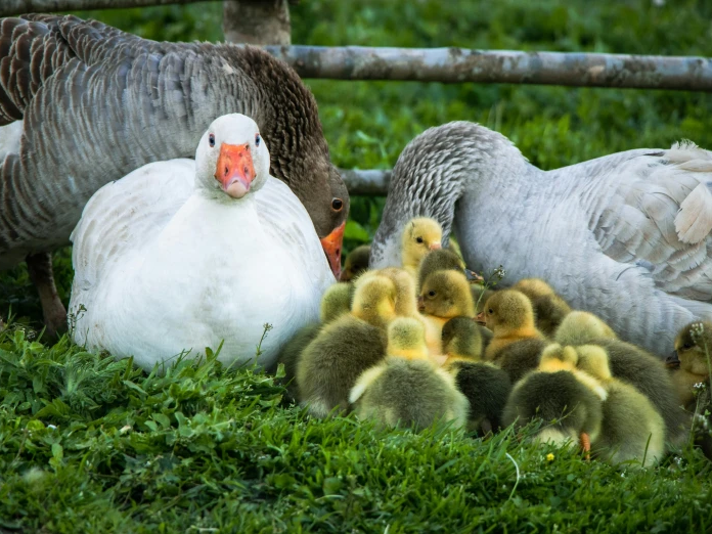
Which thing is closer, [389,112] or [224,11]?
[224,11]

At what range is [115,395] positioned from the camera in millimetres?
8432

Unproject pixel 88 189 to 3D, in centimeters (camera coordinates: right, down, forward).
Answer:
(-161, -47, 1121)

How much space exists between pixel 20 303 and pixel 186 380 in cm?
479

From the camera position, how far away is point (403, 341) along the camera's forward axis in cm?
862

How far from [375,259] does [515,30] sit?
9966mm

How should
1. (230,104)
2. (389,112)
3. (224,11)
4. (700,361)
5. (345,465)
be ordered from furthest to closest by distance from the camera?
(389,112) > (224,11) > (230,104) > (700,361) > (345,465)

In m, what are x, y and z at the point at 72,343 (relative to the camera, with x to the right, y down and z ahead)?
(-1.51, 0.41, 9.89)

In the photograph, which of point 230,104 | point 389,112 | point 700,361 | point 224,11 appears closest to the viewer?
point 700,361

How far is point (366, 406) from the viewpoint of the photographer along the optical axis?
8453 mm

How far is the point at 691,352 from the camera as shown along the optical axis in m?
9.73

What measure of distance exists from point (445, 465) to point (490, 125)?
1068 cm

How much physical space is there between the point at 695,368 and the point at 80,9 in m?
5.34

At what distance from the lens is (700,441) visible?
30.4ft

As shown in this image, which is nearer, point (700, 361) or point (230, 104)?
point (700, 361)

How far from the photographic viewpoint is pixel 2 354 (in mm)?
8601

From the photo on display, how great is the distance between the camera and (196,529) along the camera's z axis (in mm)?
6907

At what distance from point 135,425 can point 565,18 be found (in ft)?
48.2

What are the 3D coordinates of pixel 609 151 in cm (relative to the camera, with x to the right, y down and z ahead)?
(234, -106, 1718)

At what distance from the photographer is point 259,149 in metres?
9.02

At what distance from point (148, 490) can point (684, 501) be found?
2180 mm

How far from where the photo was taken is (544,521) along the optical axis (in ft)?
23.9

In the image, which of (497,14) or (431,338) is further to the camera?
(497,14)
